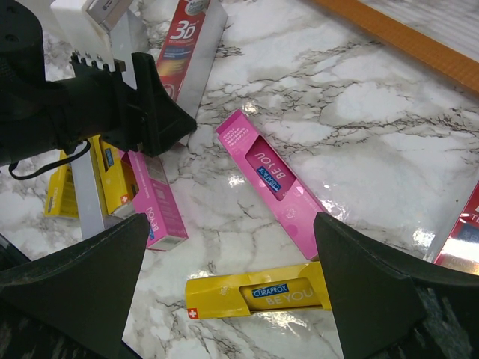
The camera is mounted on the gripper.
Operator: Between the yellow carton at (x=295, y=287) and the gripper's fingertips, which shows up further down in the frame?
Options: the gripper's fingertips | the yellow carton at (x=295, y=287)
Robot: the yellow carton at (x=295, y=287)
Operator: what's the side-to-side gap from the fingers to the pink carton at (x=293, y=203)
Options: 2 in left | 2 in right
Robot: 2 in right
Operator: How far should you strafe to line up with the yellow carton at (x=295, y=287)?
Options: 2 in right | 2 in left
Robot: 2 in right
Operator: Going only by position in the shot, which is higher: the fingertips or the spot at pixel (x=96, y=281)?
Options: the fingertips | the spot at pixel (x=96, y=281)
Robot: the fingertips
